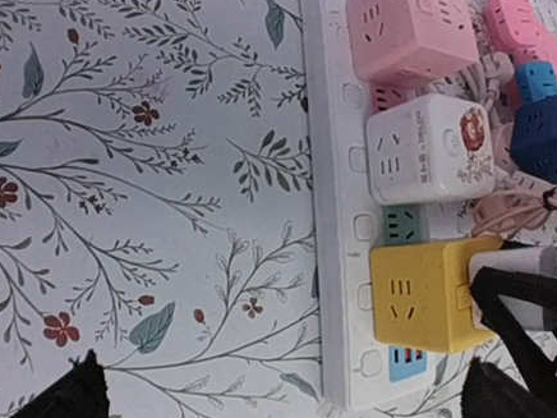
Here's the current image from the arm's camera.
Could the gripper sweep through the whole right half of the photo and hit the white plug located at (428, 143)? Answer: yes
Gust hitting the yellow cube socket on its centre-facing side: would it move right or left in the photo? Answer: right
